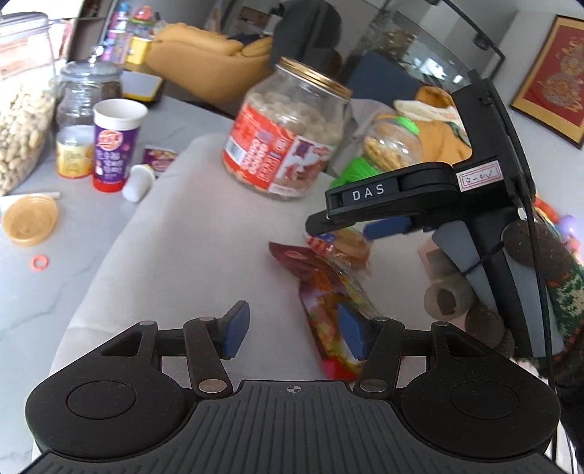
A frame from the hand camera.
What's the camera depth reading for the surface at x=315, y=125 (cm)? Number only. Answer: 25.5
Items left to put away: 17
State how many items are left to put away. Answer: 17 items
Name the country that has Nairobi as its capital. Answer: Nairobi is the capital of Kenya.
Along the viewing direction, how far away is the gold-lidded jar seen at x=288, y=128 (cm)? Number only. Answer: 24.7
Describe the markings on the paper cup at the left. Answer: White designs on a purple band
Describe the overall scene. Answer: A black gripper reaches over a cluttered table covered partly by a pale sheet. Jars, a patterned paper cup and shiny packets sit on the table. Behind it are a tan cushioned seat and a framed picture on the wall.
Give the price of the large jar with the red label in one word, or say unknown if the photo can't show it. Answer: Unknown
